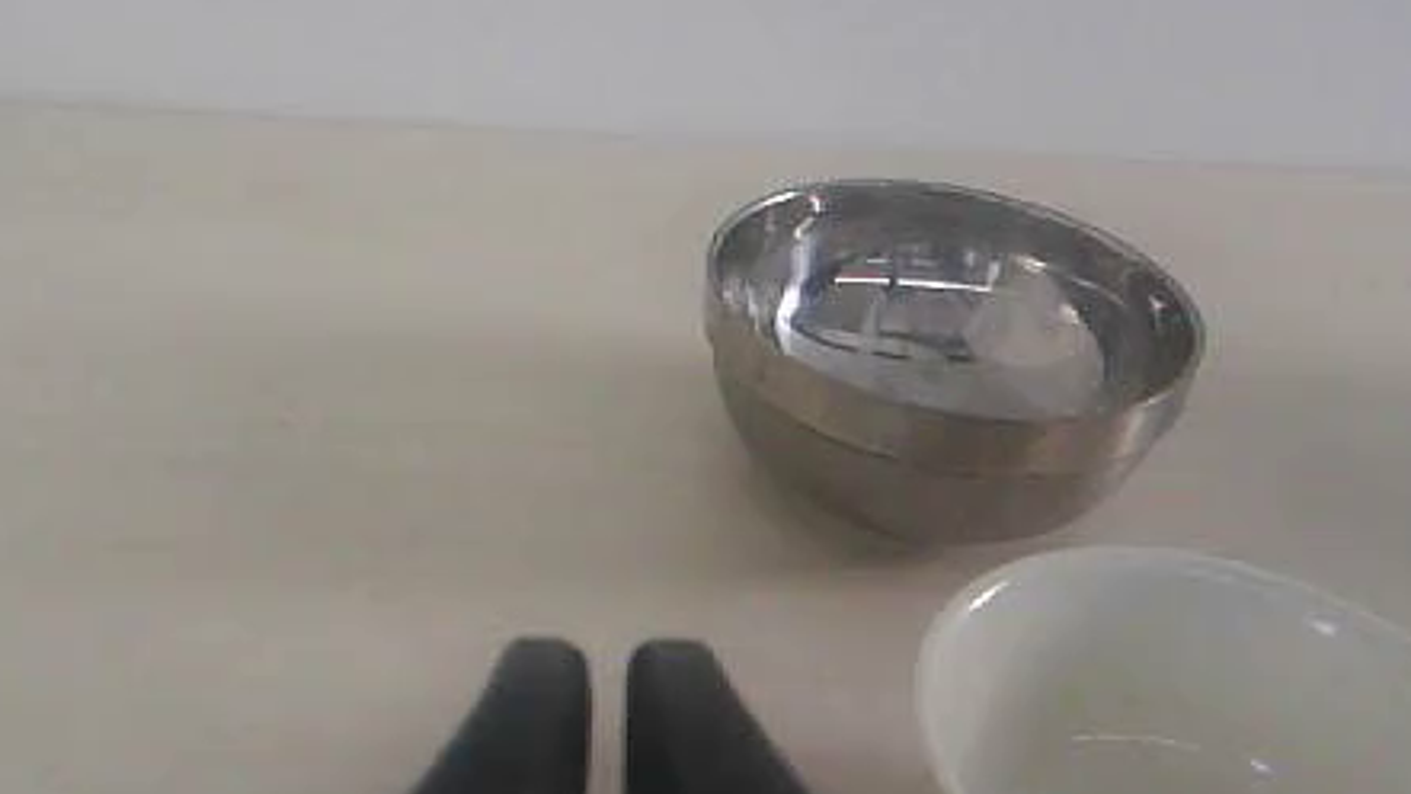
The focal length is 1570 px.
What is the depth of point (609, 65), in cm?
67.0
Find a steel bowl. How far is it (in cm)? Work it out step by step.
Pixel: (945, 360)
Opposite edges: (715, 360), (1198, 360)
Apparent size = 1198 - 715 = 483 px
Real size ≈ 13.2 cm
Distance from the camera = focal length · real size / apparent size = 1570 · 13.2 / 483 = 42.9 cm
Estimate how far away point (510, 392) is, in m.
0.503
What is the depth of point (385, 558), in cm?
42.7
